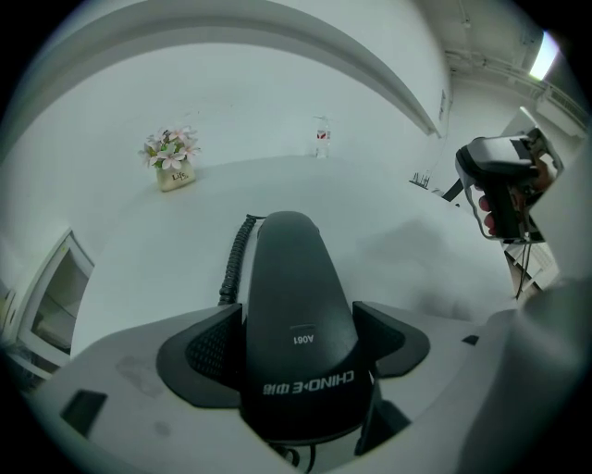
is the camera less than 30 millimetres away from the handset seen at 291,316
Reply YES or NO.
NO
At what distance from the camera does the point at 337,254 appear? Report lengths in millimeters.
around 165 millimetres
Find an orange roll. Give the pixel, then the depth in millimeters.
The camera can't see the orange roll from here.
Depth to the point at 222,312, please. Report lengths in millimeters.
around 79 millimetres
